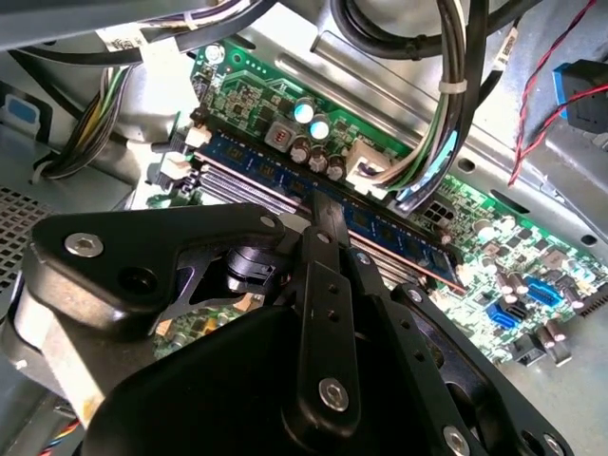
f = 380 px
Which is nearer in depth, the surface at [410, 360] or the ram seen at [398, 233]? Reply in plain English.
The surface at [410, 360] is the nearer one.
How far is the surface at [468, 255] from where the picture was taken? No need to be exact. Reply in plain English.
I'd say 20 centimetres.
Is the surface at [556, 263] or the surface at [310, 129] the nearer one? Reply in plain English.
The closer one is the surface at [310, 129].
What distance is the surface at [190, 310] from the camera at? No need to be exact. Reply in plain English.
Approximately 10 centimetres.
